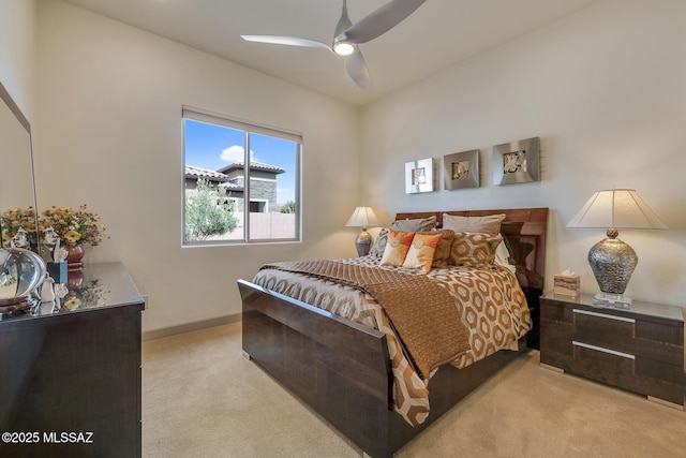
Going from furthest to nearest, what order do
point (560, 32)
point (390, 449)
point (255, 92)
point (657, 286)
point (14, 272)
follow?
point (255, 92), point (560, 32), point (657, 286), point (390, 449), point (14, 272)

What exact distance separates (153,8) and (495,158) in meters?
3.42

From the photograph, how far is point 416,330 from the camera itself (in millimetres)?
1502

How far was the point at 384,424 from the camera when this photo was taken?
1361mm

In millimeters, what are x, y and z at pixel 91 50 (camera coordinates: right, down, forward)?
(-2181, -1544, 2611)

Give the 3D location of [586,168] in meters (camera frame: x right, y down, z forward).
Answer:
(2.07, -0.51, 2.56)

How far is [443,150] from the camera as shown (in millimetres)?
3584

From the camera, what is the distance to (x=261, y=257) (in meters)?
3.67

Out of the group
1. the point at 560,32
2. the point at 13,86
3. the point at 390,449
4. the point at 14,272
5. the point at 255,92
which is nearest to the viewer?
the point at 14,272

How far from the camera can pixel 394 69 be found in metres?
3.55

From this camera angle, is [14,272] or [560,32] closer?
[14,272]

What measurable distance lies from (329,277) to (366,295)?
0.43m

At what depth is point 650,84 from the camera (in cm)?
226

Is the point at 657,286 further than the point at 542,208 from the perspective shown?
No

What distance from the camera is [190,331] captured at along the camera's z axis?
3.15 m

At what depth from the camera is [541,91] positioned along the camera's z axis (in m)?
2.81

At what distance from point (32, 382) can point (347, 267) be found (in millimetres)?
1771

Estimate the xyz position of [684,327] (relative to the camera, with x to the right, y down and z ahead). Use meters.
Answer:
(2.28, 0.66, 2.01)

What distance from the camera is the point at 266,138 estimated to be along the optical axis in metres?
3.80

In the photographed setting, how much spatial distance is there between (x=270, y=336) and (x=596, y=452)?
1.94 meters

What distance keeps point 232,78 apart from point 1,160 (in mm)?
2479

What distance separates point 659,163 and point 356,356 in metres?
2.64

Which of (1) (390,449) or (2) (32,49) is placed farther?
(2) (32,49)
